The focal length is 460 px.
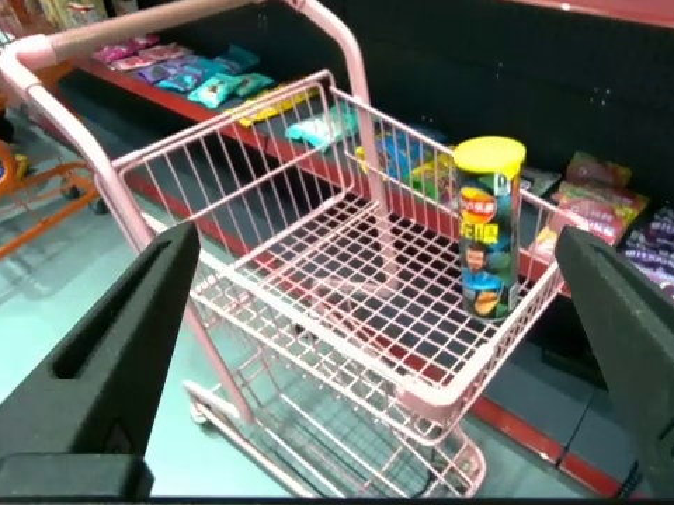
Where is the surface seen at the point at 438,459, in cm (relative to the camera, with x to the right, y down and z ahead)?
(22.2, 45.0, 97.4)

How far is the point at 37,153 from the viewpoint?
2077 mm

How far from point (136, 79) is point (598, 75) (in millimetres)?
1191

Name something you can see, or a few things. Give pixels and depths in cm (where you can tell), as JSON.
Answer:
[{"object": "canister", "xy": [490, 223], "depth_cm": 46.9}, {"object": "pink cart", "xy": [438, 397]}]

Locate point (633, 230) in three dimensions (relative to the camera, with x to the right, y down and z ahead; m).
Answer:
(0.528, -0.038, 0.794)

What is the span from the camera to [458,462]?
3.077ft

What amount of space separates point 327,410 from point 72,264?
1088 millimetres

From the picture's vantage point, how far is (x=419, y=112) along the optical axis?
3.609 feet

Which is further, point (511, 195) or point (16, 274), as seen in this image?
point (16, 274)

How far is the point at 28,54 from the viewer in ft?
1.586

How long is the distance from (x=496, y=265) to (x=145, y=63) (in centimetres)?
132.3

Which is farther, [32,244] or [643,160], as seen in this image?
[32,244]

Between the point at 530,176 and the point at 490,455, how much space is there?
2.047ft

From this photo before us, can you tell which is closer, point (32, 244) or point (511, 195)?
point (511, 195)

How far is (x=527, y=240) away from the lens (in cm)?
79.8

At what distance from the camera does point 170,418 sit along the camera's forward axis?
1.120 meters

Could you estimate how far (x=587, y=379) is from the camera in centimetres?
100.3

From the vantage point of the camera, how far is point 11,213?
1790mm
